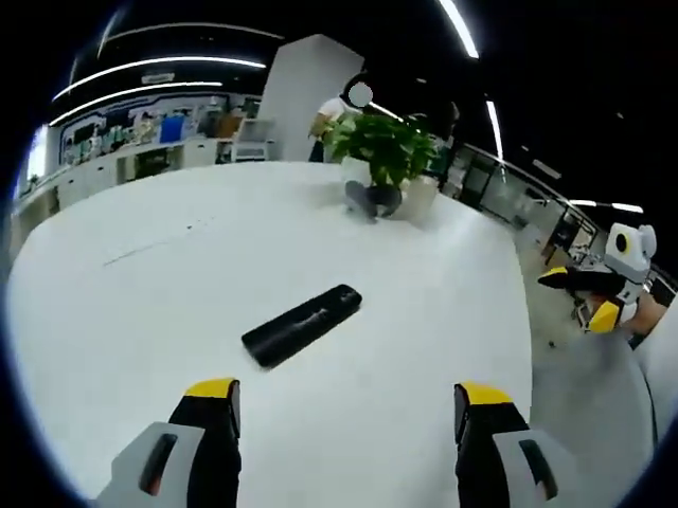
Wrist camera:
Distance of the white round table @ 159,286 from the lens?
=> 21.0 centimetres
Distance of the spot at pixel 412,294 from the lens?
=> 33.5 centimetres
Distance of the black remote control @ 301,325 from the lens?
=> 21.7 centimetres
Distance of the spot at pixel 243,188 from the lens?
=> 54.9 centimetres
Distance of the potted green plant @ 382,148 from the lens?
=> 52.6 centimetres
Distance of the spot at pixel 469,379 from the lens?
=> 22.0 centimetres
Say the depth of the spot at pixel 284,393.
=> 16.8 centimetres
